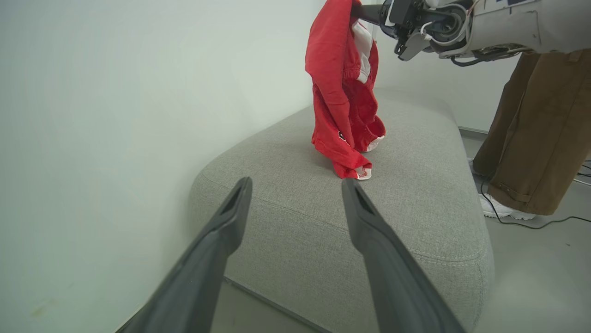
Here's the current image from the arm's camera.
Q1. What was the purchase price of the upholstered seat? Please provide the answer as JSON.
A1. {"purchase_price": null, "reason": "The price cannot be determined from the photo."}

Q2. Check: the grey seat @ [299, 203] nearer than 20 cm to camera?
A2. No.

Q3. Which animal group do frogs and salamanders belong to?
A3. Amphibians

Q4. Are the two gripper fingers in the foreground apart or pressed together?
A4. The two gripper fingers are apart.

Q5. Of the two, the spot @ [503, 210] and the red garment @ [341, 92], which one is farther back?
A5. It's the spot @ [503, 210].

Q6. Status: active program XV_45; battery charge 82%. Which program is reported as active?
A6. XV_45

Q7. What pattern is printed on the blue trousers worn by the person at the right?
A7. The trousers worn by the person at the right are brown rather than blue, and no printed pattern is apparent.

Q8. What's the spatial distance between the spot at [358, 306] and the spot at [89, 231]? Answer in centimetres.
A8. Estimated: 43.7 cm.

